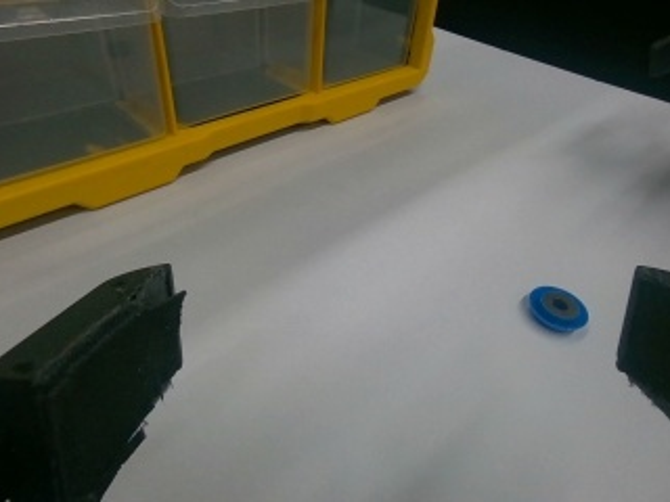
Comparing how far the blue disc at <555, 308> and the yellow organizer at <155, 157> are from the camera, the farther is the yellow organizer.
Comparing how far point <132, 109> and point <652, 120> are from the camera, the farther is point <652, 120>.
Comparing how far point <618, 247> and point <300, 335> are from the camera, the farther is point <618, 247>.
